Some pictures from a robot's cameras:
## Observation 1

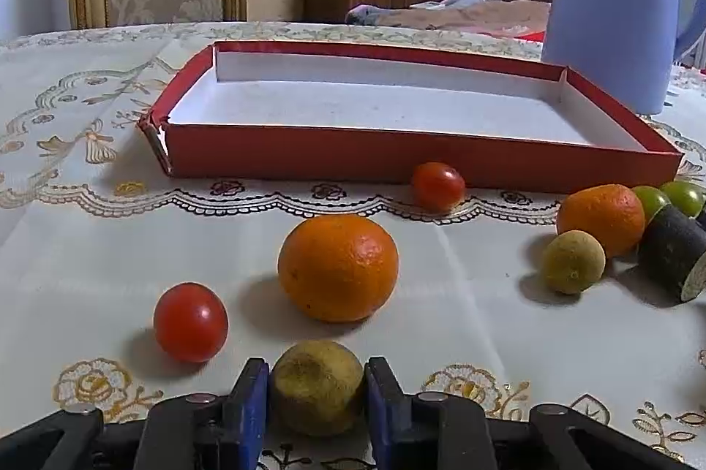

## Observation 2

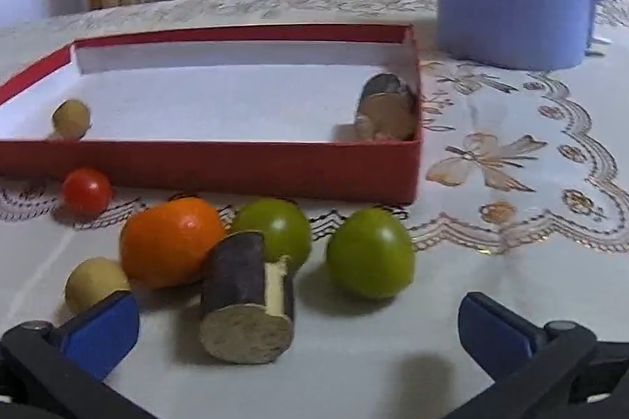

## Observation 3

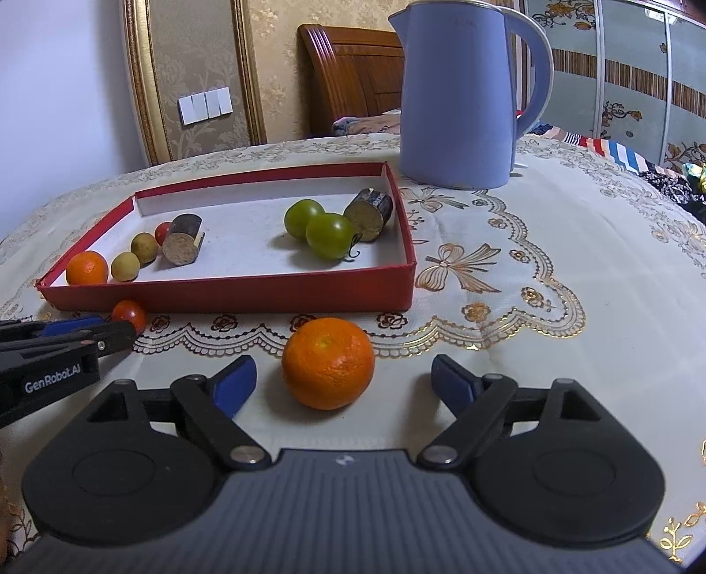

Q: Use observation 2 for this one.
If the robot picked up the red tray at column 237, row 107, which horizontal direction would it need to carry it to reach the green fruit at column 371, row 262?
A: Right.
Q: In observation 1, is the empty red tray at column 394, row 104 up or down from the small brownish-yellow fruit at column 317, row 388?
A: Up.
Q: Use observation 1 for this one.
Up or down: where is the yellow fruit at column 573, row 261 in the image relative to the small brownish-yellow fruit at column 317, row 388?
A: Up.
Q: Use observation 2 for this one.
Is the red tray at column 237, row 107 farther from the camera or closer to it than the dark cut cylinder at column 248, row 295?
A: Farther.
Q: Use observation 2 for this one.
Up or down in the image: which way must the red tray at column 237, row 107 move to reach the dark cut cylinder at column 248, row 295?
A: Down.
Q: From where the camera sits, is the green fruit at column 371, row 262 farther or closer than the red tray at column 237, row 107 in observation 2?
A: Closer.
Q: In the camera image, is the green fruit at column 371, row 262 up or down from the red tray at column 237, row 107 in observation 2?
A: Down.
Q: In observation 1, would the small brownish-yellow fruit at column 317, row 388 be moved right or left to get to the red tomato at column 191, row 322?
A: Left.
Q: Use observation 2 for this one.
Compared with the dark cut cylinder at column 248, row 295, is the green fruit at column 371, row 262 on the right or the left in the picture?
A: Right.
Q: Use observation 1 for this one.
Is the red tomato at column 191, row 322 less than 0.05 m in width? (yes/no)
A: Yes.
